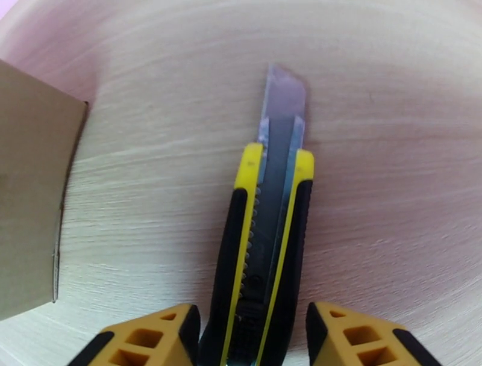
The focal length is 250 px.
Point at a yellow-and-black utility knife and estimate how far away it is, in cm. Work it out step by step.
Location: (258, 271)
Edge pixels: (228, 213), (304, 229)
Span in pixels = √((304 − 228)² + (229 − 213)²) = 78 px
True span ≈ 2.9 cm
Distance from the camera = focal length × true span / span in pixels = 250 × 2.9 / 78 = 9.3 cm
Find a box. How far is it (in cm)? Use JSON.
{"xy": [42, 120], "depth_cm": 8.9}
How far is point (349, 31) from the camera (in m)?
0.112
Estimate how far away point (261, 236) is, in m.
0.097
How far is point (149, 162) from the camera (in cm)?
11.7
